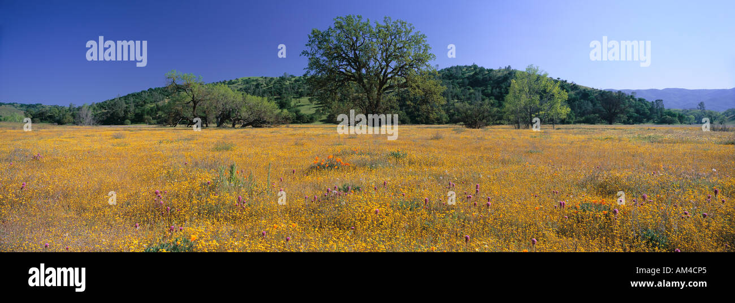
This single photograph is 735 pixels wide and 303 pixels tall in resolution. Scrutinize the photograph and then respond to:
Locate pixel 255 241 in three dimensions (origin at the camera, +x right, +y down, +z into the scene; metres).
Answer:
(-1.31, 1.05, 3.30)

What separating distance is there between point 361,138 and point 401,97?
15.9 meters

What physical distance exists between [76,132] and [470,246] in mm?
39048

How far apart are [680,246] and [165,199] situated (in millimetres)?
7342

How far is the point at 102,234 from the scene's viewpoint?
3.43 metres

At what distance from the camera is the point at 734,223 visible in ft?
12.2

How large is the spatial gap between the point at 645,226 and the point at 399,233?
327 centimetres

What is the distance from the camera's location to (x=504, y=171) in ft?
25.2

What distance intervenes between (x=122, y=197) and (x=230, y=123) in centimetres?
5484

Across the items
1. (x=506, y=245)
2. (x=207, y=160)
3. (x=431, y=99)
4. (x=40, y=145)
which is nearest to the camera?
(x=506, y=245)

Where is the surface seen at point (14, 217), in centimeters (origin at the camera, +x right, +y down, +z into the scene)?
(-505, 94, 405)

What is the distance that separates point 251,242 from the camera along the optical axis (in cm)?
328

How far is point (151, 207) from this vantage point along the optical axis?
459 cm

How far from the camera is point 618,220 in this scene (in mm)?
3928

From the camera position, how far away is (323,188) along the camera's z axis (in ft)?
19.7

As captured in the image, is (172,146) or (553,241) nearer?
(553,241)

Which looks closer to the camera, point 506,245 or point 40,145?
point 506,245

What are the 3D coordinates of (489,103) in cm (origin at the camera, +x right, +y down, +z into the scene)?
(2080, -825, 4834)

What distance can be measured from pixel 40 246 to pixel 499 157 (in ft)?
36.9

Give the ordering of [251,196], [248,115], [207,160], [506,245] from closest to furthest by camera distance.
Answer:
[506,245], [251,196], [207,160], [248,115]

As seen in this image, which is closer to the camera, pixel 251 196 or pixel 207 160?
pixel 251 196

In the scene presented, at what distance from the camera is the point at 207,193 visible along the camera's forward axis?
5.22m

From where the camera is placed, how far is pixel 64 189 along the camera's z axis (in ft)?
18.2
